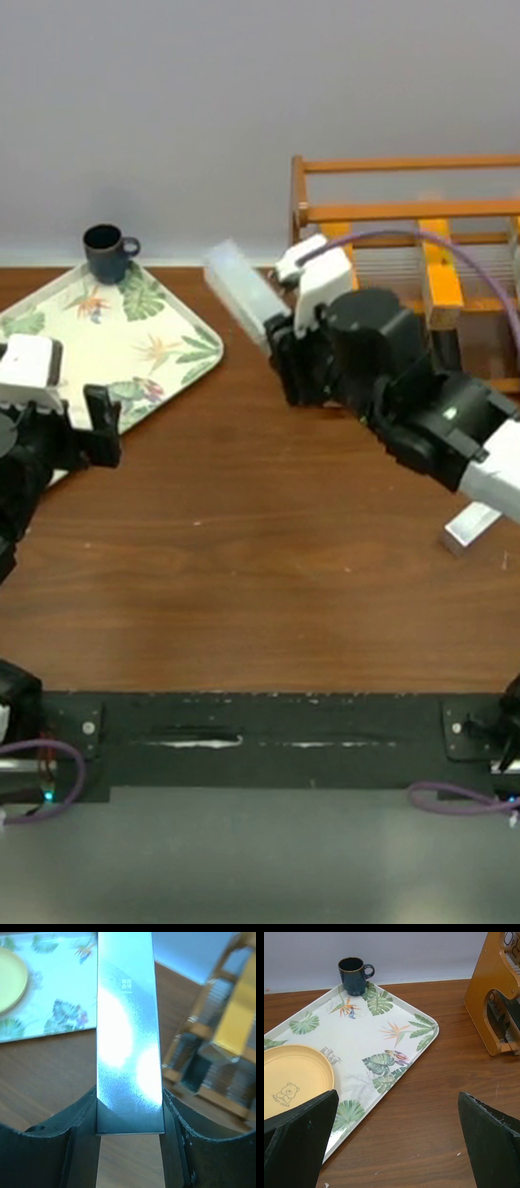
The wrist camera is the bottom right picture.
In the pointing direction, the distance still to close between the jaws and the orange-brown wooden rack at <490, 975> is 13.4 inches.
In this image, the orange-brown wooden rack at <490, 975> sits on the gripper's right.
